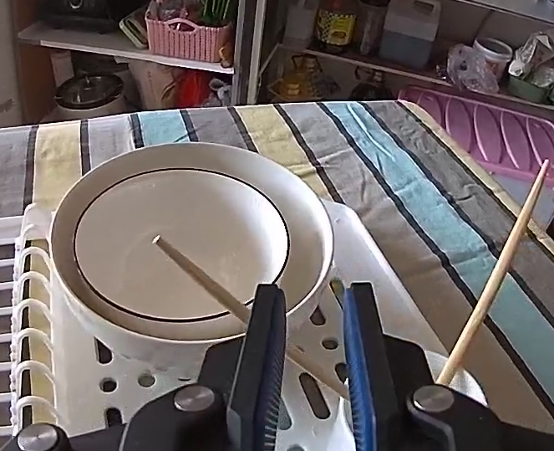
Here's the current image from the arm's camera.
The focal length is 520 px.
d_depth(the spot at column 475, row 348, the spot at column 198, row 286): 2.6 inches
larger camera distance the spot at column 435, row 436 or the spot at column 113, row 183: the spot at column 113, row 183
3D distance between the spot at column 475, row 348 and the spot at column 113, row 183: 10.2 inches
larger camera distance the spot at column 100, row 125 or the spot at column 153, row 234: the spot at column 100, row 125
depth to the spot at column 14, row 12: 49.7 inches
the spot at column 435, row 436 / the spot at column 198, row 286 distance: 7.7 inches
